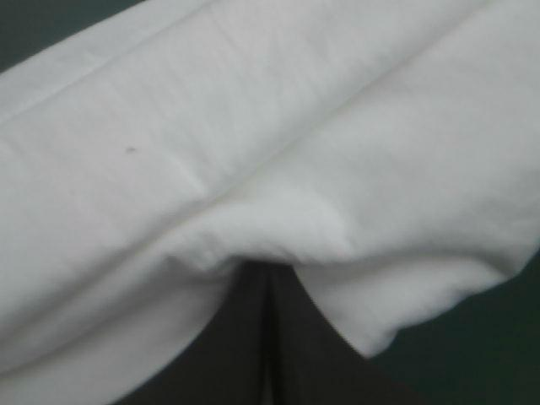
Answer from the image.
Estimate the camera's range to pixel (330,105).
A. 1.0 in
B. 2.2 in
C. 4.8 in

C. 4.8 in

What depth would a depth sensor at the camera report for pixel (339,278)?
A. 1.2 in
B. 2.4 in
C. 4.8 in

C. 4.8 in

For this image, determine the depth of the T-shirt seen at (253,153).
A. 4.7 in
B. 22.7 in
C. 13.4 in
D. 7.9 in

A. 4.7 in

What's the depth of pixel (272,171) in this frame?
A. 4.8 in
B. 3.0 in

A. 4.8 in

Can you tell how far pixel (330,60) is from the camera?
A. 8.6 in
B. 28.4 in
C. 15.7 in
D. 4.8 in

D. 4.8 in

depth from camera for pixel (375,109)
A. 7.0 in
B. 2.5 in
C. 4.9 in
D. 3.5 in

C. 4.9 in

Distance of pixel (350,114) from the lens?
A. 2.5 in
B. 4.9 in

B. 4.9 in

